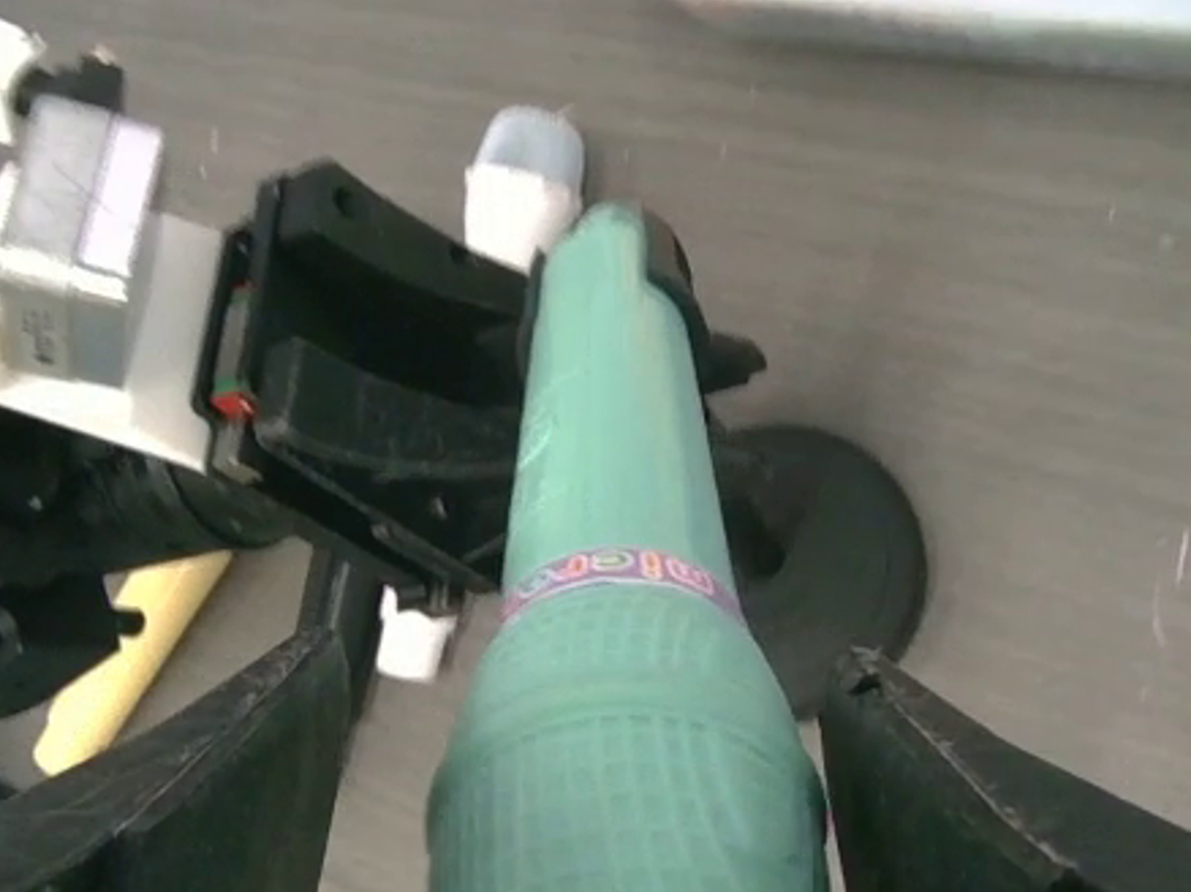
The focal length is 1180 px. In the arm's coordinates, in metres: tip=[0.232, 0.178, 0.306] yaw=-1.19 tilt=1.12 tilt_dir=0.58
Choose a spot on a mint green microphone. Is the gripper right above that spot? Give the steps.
Mint green microphone: at (621, 673)
Spot straight below the gripper: (905, 728)
Error right in the picture ≈ 0.016 m (as if seen from straight overhead; perspective puts the point's pixel left of the landing spot)
Error up in the picture ≈ -0.004 m
Picture right, in the arm's axes = (cos(yaw), sin(yaw)) = (cos(-1.19), sin(-1.19)) = (0.372, -0.928)
Picture up, in the arm's axes = (-sin(yaw), cos(yaw)) = (0.928, 0.372)
Move = error right · picture right + error up · picture up = 0.016 · (0.372, -0.928) + (-0.004) · (0.928, 0.372) = (0.002, -0.016) m
Target = tip + move = (0.232, 0.178) + (0.002, -0.016) = (0.234, 0.162) m
Length of the move = √(0.002² + (-0.016)²) = 0.016 m
Lined up (within 0.02 m)? 0.016 < 0.02, so yes
